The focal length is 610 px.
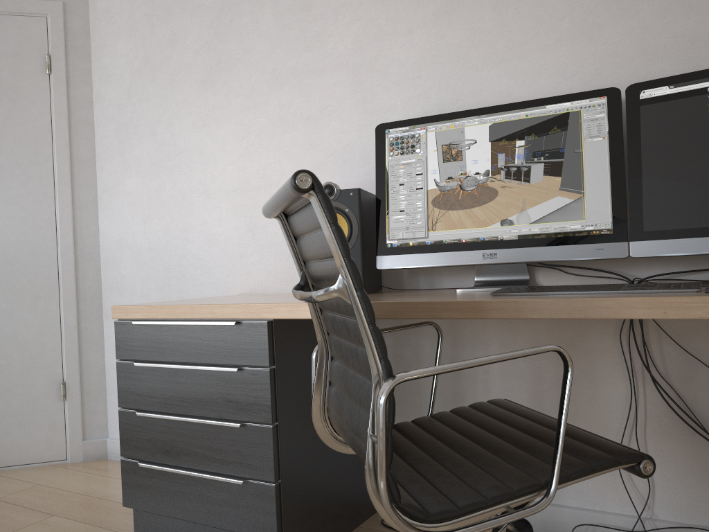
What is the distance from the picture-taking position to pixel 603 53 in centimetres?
175

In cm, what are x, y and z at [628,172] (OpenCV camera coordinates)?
(72, -25, 161)

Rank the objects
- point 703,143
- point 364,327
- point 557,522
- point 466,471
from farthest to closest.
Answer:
1. point 557,522
2. point 703,143
3. point 466,471
4. point 364,327

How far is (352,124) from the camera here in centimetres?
217

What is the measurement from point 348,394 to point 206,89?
1715 mm

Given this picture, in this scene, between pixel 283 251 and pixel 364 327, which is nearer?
pixel 364 327

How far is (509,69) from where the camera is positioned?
1.89 metres

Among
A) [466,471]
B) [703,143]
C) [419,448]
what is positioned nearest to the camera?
[466,471]

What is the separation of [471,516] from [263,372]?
2.56 feet

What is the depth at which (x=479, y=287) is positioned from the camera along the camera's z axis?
1833 millimetres

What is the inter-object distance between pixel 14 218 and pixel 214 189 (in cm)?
102

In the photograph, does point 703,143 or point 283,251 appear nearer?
point 703,143

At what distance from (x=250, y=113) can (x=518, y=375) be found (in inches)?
55.4

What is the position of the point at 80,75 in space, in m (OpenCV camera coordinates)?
(-1.28, -0.89, 2.87)

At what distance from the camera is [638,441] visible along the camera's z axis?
5.66 feet

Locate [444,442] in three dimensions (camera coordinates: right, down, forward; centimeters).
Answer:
(19, 38, 132)

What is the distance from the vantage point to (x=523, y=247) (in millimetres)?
1712

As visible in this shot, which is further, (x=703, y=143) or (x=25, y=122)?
(x=25, y=122)

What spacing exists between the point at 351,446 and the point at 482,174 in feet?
2.98

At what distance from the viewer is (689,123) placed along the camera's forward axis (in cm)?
154

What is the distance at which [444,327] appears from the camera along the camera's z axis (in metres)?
2.01

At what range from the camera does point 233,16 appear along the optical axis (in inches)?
96.1

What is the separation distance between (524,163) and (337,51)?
86 centimetres
